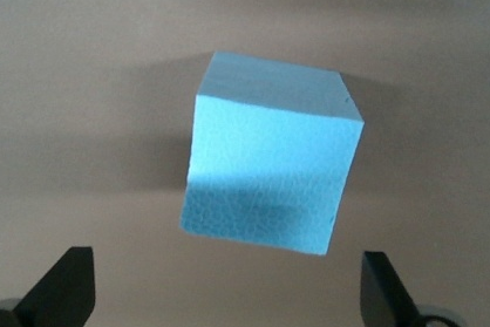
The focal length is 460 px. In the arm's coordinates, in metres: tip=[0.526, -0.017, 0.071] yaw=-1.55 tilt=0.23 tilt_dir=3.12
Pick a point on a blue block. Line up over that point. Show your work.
Blue block: pixel (271, 152)
Where the gripper would land: (237, 180)
Gap right in the image: about 0.016 m
Gap up in the image: about 0.049 m
Image right, in the arm's axes = (cos(yaw), sin(yaw)) = (cos(-1.55), sin(-1.55)) = (0.021, -1.000)
Image up, in the arm's axes = (-sin(yaw), cos(yaw)) = (1.000, 0.021)
Move = gap right * image right + gap up * image up = 0.016 * (0.021, -1.000) + 0.049 * (1.000, 0.021) = (0.049, -0.015) m
Goal = tip + move = (0.526, -0.017) + (0.049, -0.015) = (0.575, -0.032) m
Distance to move = sqrt(0.049^2 + (-0.015)^2) = 0.051 m
Already lined up (within 0.02 m)? 0.051 >= 0.02, so no
